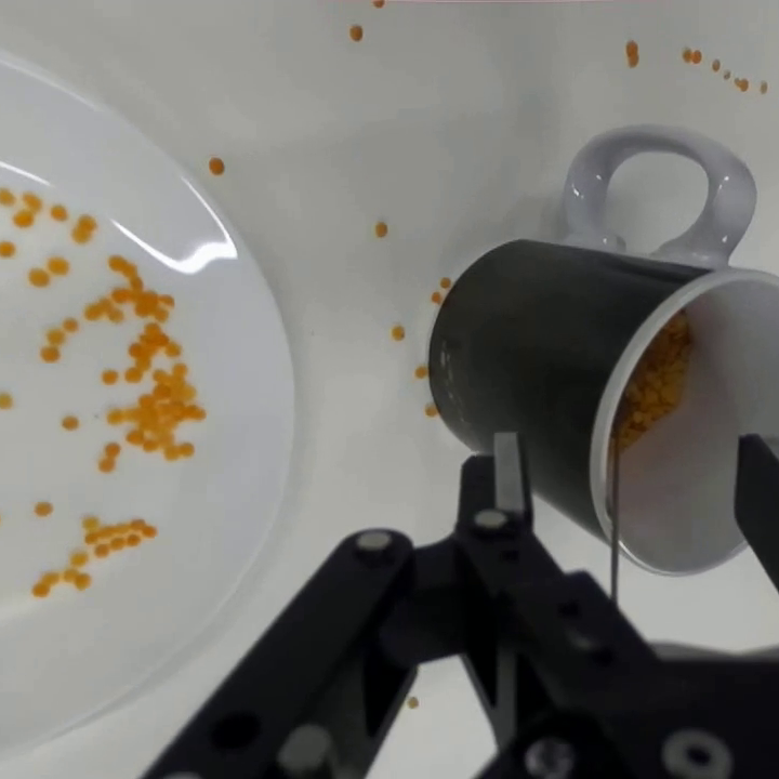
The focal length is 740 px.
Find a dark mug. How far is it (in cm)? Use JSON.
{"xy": [556, 309], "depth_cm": 21.0}
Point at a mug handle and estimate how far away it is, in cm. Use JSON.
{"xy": [710, 239], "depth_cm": 20.4}
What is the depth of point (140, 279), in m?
0.205
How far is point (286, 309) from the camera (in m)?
0.233
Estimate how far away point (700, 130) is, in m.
0.301
